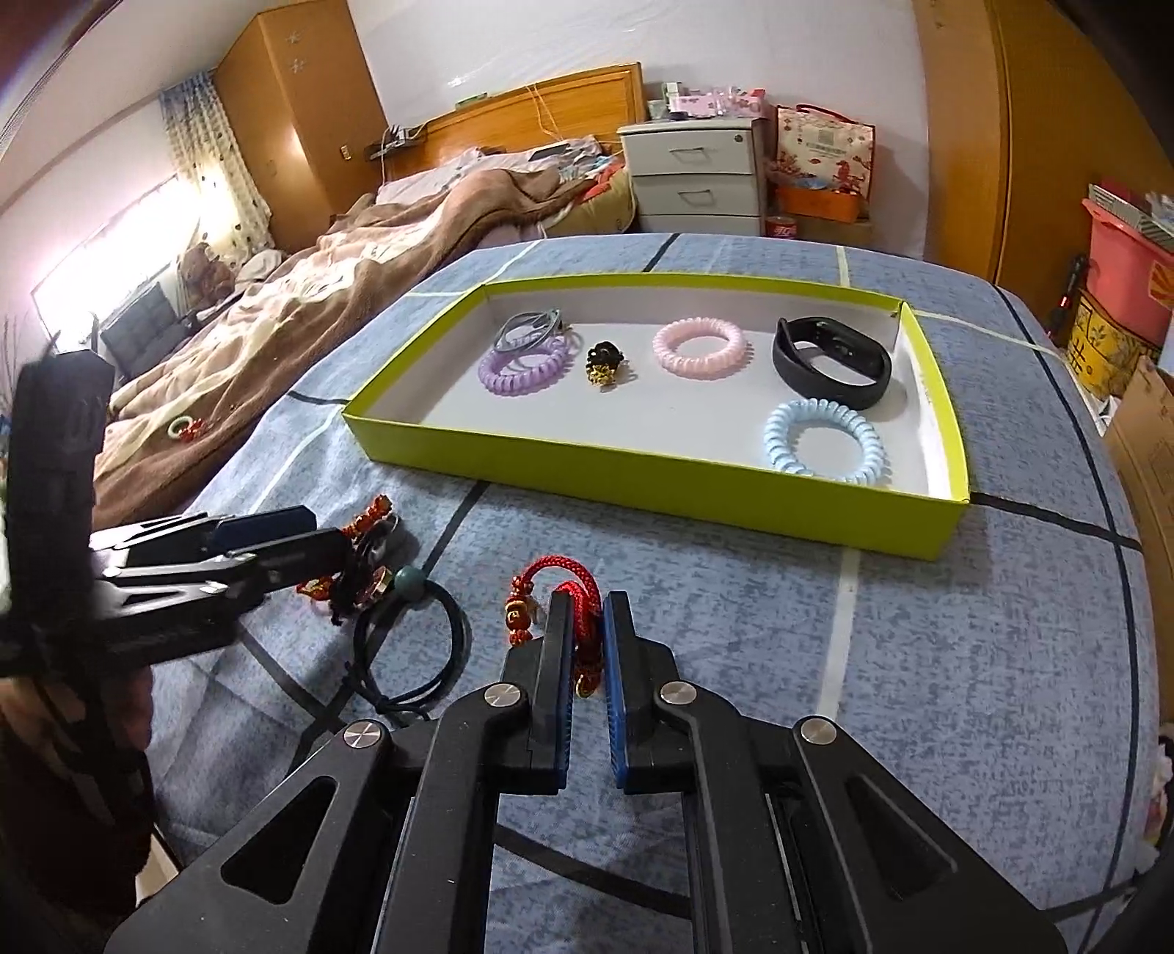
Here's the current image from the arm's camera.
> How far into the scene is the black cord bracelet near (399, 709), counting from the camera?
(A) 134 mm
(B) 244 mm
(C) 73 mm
A
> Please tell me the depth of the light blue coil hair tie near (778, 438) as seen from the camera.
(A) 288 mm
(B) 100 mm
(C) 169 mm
C
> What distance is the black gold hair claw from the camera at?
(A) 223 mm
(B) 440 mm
A
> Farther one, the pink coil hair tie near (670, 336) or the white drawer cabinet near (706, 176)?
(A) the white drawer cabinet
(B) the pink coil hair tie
A
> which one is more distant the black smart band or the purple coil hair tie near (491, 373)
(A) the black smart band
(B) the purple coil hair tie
B
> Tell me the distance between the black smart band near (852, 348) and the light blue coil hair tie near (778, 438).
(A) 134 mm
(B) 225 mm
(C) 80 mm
C
